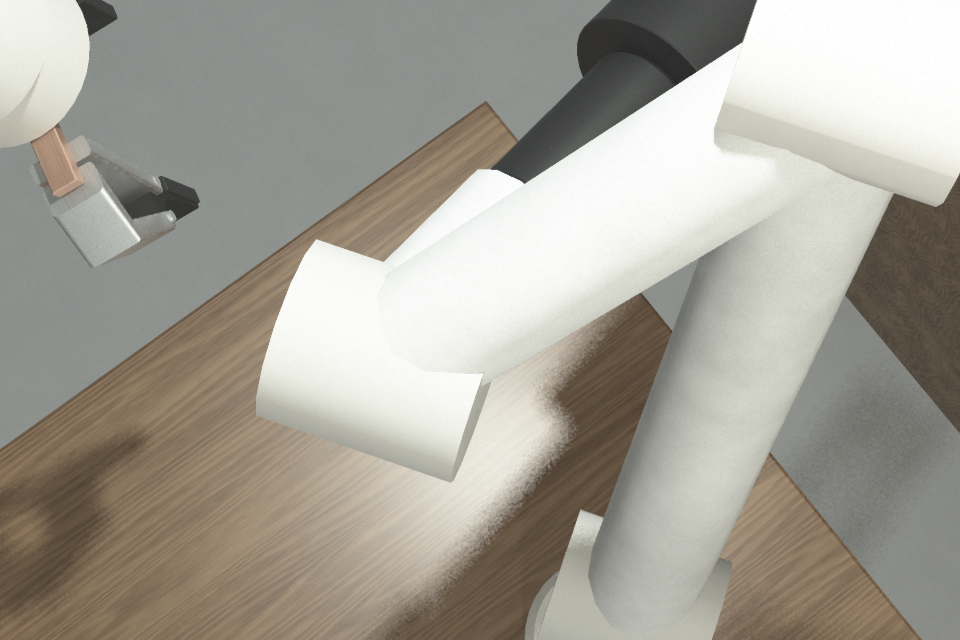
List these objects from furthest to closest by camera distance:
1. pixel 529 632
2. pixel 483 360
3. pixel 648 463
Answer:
1. pixel 529 632
2. pixel 648 463
3. pixel 483 360

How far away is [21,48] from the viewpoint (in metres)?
0.709

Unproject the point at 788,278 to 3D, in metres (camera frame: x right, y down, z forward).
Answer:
(0.093, -0.013, 0.654)

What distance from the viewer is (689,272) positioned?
6.247 ft

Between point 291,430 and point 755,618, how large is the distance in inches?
9.72

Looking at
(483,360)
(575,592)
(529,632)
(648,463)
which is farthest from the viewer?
(529,632)

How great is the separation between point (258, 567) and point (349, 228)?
0.179 m

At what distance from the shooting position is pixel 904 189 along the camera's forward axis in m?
0.597

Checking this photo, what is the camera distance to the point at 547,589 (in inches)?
40.49

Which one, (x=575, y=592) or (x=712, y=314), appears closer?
(x=712, y=314)

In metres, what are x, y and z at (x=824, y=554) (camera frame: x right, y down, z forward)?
(0.170, 0.116, 1.069)

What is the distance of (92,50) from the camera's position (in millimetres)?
1948

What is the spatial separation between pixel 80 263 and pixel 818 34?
1.394 meters

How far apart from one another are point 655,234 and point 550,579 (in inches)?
17.10

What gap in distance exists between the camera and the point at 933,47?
575mm

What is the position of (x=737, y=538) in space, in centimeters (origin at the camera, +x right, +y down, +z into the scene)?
(12.7, 10.8, 107.0)

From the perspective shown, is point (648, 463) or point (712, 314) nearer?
point (712, 314)

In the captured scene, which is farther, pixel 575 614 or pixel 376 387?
pixel 575 614

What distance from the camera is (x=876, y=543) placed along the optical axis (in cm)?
184.7

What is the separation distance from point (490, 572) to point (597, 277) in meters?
0.449

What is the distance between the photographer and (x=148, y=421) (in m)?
1.080

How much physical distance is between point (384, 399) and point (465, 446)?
4.5 centimetres

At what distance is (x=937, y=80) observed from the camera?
57.4cm
